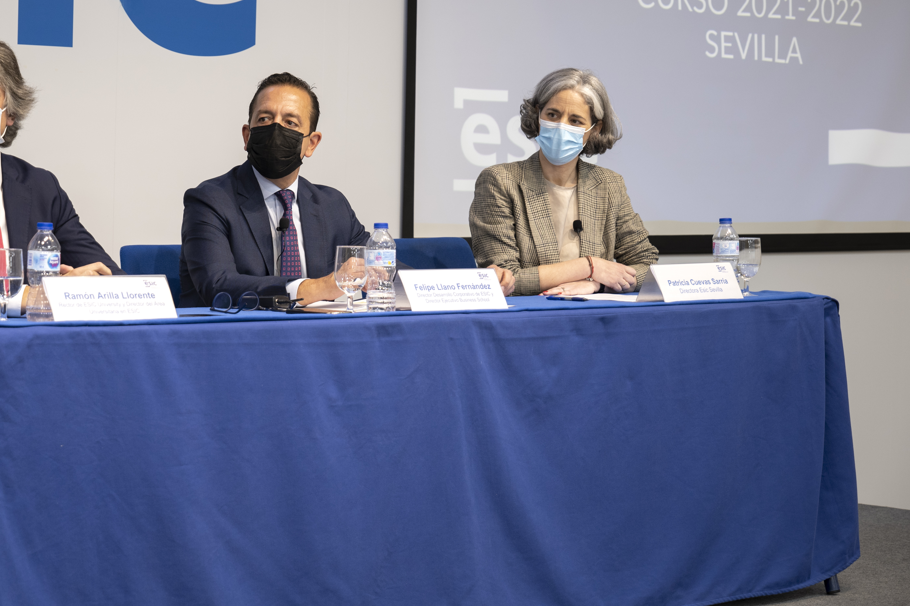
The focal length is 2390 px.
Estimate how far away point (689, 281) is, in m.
5.810
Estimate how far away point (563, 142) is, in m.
6.097
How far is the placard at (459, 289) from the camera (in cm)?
533.4
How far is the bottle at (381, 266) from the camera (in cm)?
500.0
